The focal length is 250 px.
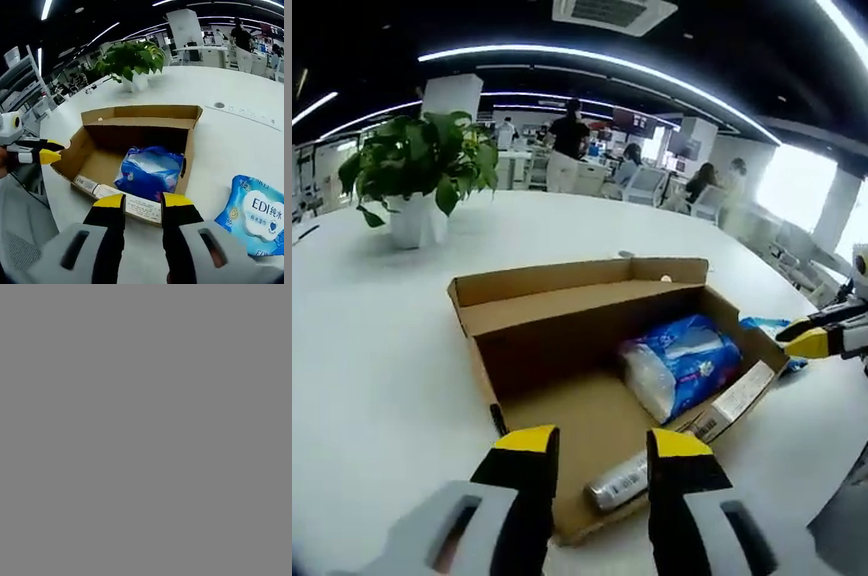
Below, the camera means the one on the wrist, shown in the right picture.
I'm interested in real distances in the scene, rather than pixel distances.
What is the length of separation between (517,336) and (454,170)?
390 mm

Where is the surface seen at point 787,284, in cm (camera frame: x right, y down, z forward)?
(73.7, -3.1, 67.9)

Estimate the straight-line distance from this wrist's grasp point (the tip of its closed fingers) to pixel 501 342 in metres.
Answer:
0.10

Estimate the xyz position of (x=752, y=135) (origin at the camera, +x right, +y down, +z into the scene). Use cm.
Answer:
(341.5, -332.5, 362.0)

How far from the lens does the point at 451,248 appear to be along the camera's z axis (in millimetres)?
483

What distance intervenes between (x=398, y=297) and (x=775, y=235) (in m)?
4.71

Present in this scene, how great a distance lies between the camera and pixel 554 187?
8.715ft

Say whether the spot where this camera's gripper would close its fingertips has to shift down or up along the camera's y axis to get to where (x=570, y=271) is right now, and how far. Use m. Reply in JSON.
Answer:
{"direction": "up", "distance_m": 0.086}

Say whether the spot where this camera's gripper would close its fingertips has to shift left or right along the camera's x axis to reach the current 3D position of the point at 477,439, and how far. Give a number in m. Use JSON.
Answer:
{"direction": "left", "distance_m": 0.106}

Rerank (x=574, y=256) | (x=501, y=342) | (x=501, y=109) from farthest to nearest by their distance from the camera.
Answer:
(x=501, y=109) > (x=574, y=256) > (x=501, y=342)

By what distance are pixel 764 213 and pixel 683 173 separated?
1.92 metres

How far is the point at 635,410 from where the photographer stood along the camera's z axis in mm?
232

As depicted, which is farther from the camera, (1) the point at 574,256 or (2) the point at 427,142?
(1) the point at 574,256

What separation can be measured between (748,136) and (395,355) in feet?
20.16

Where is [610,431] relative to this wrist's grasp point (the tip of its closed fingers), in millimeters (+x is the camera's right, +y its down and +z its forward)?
(18, 72, 89)

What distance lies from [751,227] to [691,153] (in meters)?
1.78

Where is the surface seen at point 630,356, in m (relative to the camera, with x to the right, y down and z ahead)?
(0.053, 0.074, 0.261)

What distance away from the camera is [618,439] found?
20.1cm

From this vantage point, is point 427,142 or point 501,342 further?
point 427,142

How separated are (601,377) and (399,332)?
27.0cm

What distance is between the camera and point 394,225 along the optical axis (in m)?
0.42

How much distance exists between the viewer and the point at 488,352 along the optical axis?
189 millimetres

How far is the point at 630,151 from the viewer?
247.7 cm

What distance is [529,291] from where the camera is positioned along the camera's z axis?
0.35 meters

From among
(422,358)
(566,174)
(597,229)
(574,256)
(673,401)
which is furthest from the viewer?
(566,174)

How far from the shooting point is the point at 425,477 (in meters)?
0.14
